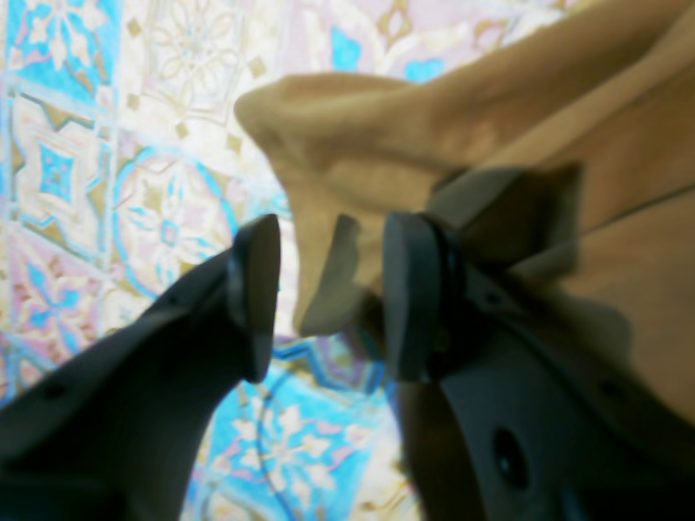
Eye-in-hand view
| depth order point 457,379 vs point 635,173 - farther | point 635,173 |
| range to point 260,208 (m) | 0.183 |
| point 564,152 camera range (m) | 0.109 |
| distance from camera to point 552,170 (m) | 0.110 |
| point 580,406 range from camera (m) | 0.056 |
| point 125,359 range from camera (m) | 0.065 |
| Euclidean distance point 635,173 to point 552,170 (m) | 0.024 |
